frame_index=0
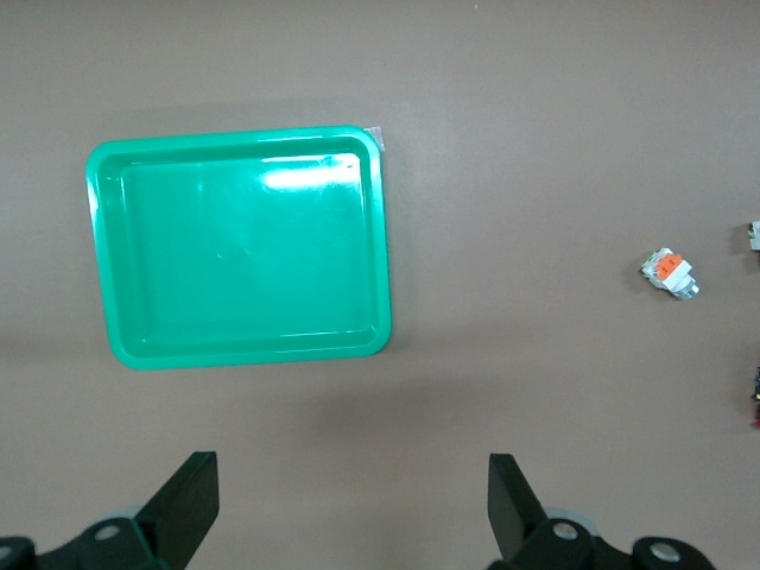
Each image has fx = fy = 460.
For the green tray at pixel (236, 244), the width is 334 mm.
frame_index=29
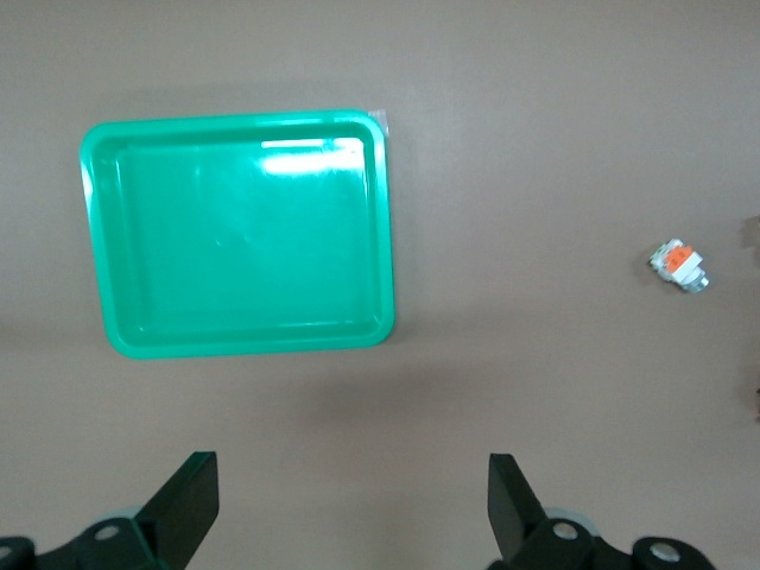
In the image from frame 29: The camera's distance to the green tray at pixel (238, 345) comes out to 529 mm.
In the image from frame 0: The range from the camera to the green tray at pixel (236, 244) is 549 mm.
